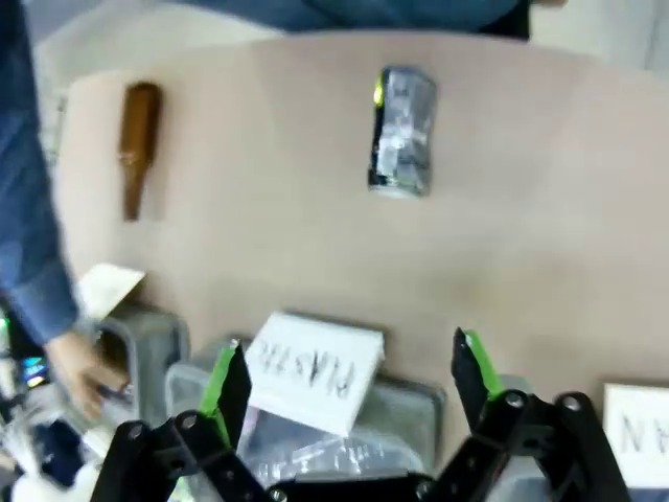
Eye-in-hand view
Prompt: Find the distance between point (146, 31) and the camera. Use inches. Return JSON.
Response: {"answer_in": 65.9}

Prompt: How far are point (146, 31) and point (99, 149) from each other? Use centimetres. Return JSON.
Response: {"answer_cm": 168.1}

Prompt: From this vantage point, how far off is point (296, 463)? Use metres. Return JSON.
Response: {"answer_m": 0.361}

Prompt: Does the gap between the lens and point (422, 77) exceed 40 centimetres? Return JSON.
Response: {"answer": false}

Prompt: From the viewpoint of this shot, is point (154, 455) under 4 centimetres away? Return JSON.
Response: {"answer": false}

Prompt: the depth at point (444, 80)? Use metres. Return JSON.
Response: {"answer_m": 0.325}

